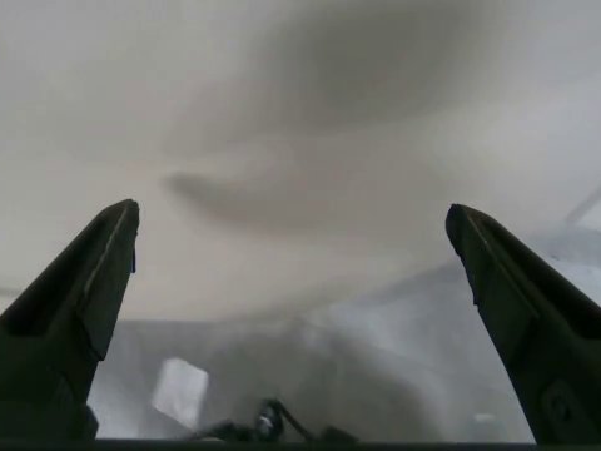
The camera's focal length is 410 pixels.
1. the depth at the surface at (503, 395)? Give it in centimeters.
58.4 cm.
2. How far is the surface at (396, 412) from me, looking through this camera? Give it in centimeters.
62.4 cm.
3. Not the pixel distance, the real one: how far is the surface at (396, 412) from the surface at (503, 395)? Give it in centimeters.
14.8 cm.
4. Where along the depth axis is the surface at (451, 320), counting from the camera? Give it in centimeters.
62.7 cm.
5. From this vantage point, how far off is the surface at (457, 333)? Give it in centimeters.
62.1 cm.
